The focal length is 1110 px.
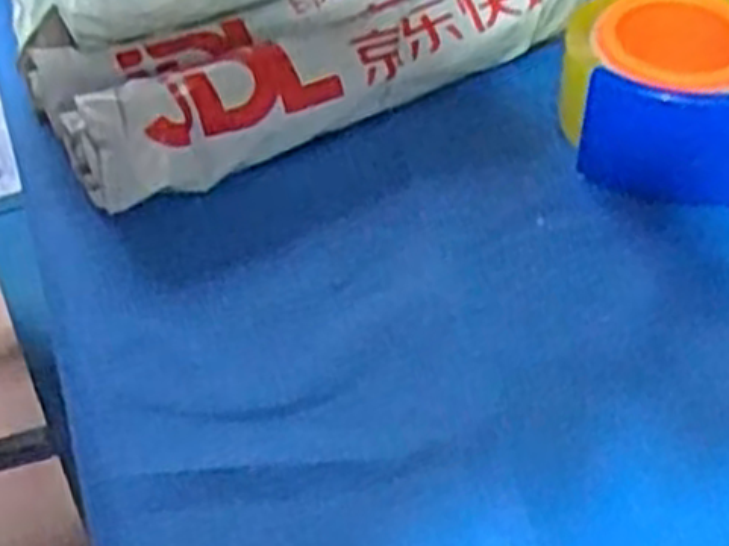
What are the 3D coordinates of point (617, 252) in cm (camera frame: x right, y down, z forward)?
(11.4, -0.9, 49.5)

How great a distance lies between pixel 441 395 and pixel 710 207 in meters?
0.169

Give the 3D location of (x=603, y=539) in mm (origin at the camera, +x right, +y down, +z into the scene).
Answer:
(86, 96, 391)

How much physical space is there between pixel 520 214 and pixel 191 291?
152mm

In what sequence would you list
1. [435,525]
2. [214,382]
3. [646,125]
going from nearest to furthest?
[435,525]
[214,382]
[646,125]

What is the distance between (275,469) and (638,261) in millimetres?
191

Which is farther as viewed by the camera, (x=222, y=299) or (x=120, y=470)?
(x=222, y=299)

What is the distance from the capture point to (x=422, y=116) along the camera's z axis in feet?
1.788

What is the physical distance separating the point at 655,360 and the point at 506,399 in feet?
0.217

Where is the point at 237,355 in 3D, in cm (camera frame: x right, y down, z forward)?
(-5.2, 3.4, 45.3)

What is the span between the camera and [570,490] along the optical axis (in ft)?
1.327

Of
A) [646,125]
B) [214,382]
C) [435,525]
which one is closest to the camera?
[435,525]

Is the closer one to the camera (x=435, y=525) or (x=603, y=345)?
(x=435, y=525)

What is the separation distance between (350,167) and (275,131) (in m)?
0.039

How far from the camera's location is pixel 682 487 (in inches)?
15.92

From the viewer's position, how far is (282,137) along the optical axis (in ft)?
1.707

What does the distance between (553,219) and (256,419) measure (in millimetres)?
170

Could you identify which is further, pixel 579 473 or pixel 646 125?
pixel 646 125

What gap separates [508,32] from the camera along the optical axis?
0.547 m

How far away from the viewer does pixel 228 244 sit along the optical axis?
0.498 meters

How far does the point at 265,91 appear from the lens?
0.507m

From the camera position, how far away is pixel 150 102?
49.3 cm

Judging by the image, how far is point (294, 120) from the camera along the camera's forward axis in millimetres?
519
